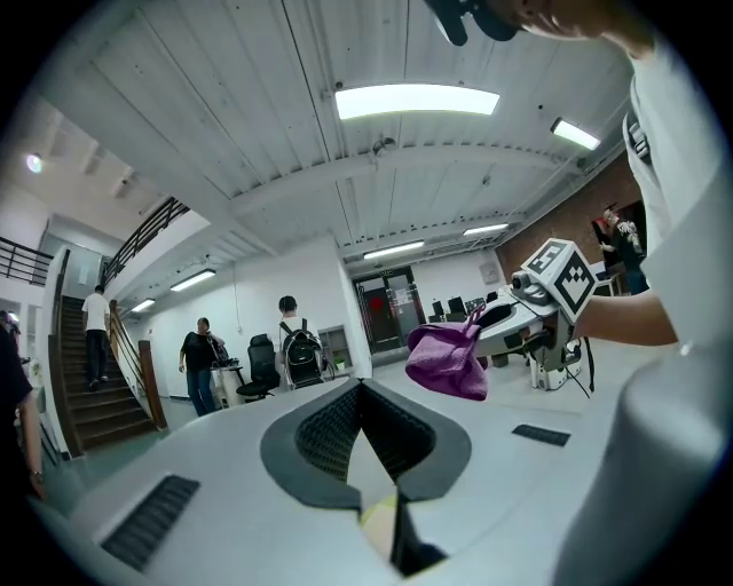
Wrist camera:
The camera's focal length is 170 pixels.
Locate the cloth with one point. (448, 361)
Ranking pixel (509, 325) and pixel (314, 278) by distance from the camera, which comes out farther? pixel (314, 278)
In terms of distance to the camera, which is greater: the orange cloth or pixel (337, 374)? no orange cloth visible
